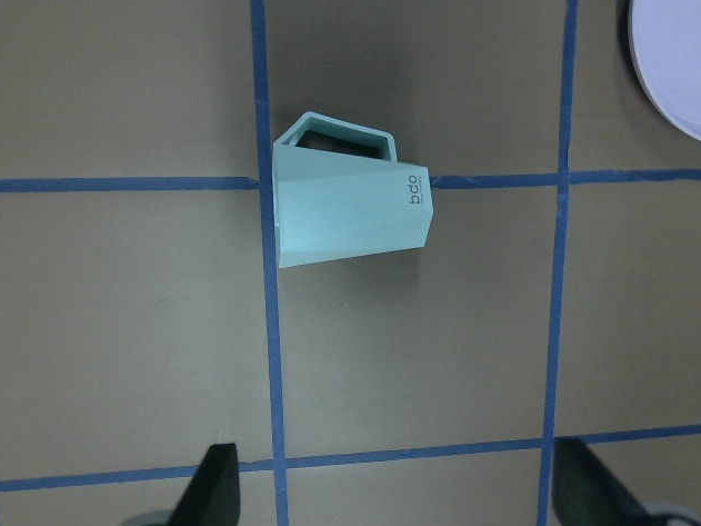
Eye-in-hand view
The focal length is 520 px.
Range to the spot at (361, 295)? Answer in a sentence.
The estimated depth of the spot at (361, 295) from the camera is 16.7 inches.
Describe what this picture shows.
A pale teal object that looks like a cup with an angular handle lies on a grayish-brown surface marked with blue lines, with part of a round white object at the upper right and dark gripper fingers at the bottom.
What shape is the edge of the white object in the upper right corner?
Curved, like part of a circle.
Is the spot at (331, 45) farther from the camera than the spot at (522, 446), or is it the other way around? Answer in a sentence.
As for the spot at (331, 45) and the spot at (522, 446), the farther away is the spot at (522, 446).
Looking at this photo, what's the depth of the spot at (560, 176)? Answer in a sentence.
The distance between the lens and the spot at (560, 176) is 16.7 inches.
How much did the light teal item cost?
Can't tell from the photo.
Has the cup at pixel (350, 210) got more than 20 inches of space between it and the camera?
no
